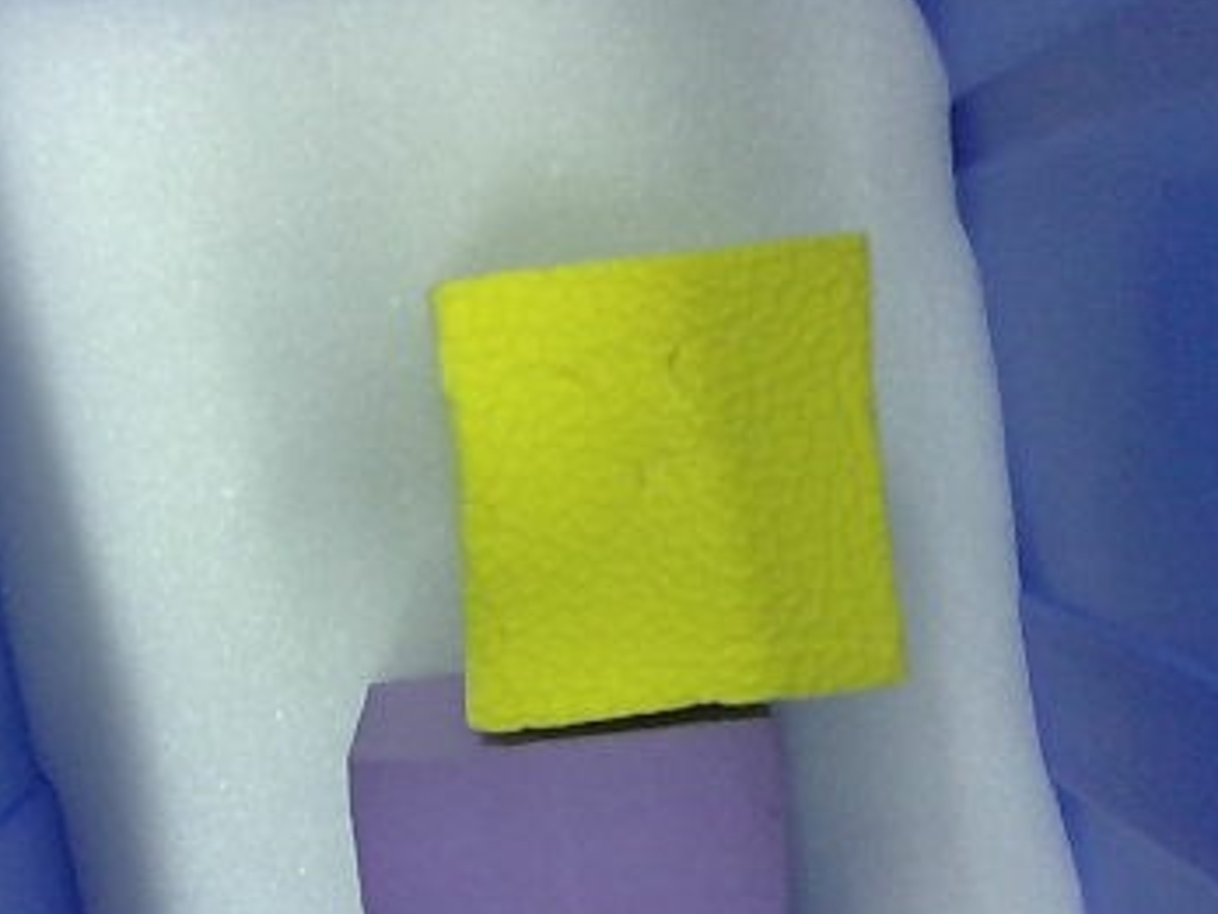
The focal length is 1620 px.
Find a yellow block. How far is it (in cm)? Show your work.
Location: (673, 506)
Opposite edges: (649, 260), (688, 706)
Apparent span = √((688 − 649)² + (706 − 260)²) = 448 px
Real span ≈ 5.9 cm
Distance = focal length × real span ÷ apparent span = 1620 × 5.9 ÷ 448 = 21.3 cm
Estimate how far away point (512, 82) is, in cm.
27.2
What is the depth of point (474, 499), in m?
0.217
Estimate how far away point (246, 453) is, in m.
0.278
